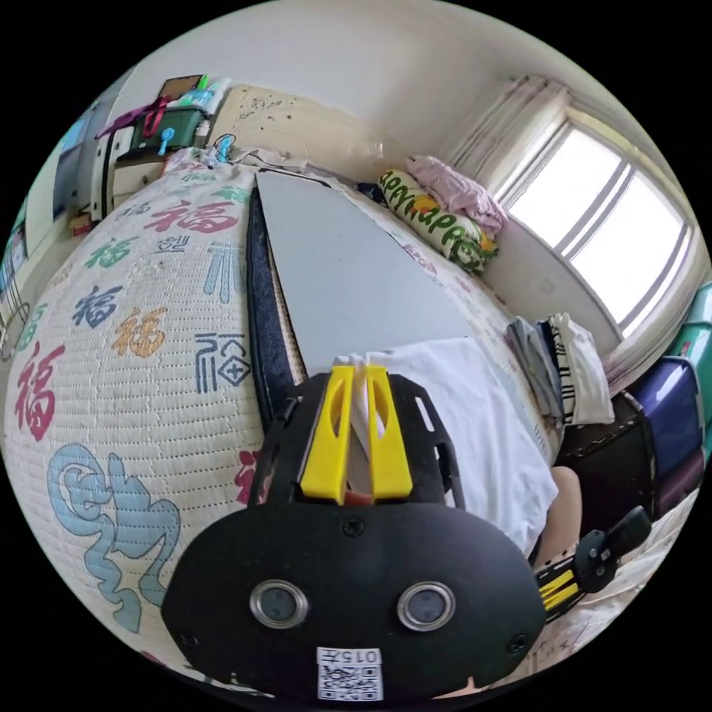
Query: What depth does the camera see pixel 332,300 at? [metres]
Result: approx. 0.309 m
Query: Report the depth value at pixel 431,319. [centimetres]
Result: approx. 42.0 cm
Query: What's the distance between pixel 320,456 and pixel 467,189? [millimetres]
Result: approx. 1630 mm
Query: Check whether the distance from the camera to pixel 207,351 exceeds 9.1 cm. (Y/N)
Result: Y
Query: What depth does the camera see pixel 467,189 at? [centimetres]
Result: approx. 95.9 cm
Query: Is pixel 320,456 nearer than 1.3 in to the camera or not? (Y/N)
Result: N
